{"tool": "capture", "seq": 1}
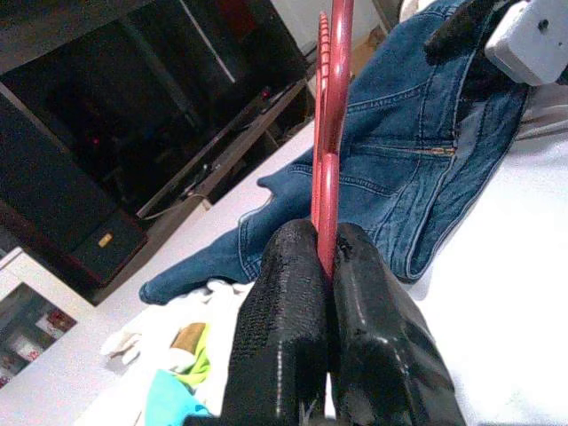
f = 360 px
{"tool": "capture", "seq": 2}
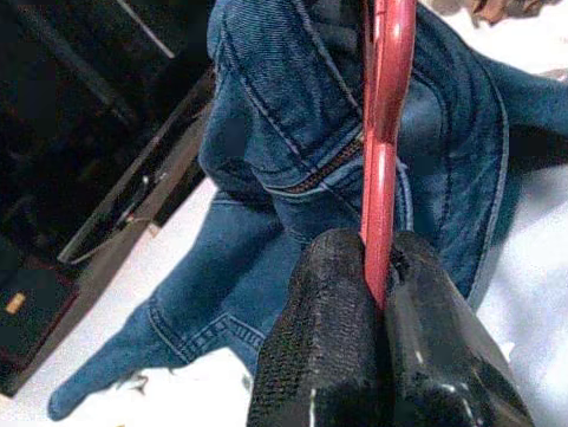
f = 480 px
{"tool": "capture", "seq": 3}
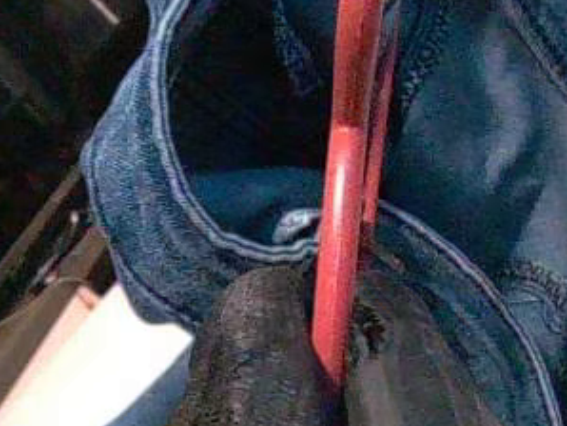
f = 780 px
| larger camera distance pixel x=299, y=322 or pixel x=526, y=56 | pixel x=526, y=56 |
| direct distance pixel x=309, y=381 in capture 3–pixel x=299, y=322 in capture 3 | 8 mm |
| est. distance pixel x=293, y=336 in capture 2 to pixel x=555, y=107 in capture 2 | 225 mm |
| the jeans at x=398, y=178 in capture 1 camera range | 371 mm |
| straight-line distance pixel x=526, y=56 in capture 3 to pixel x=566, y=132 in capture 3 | 25 mm |
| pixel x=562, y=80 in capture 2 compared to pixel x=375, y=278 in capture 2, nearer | pixel x=375, y=278 in capture 2 |
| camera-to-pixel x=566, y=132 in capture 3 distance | 221 mm |
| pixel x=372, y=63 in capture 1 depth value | 364 mm |
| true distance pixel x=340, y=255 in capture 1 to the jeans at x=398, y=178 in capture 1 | 316 mm |
